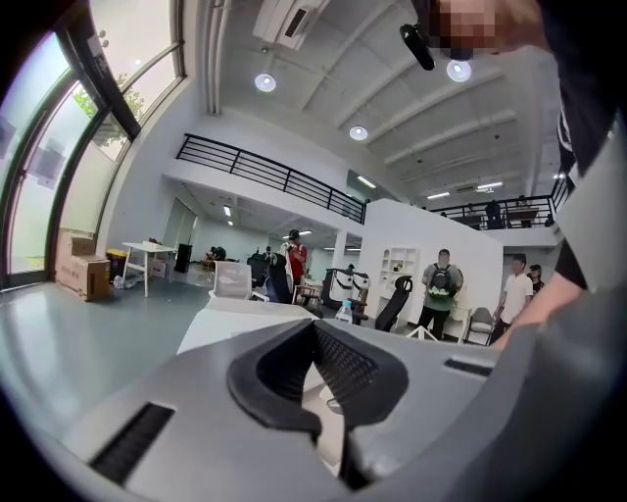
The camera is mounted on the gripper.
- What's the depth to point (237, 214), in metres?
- 5.33 metres
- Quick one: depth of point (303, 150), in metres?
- 4.62 metres
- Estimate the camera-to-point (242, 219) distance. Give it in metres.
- 5.56 metres
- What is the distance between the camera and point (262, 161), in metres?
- 4.01 metres
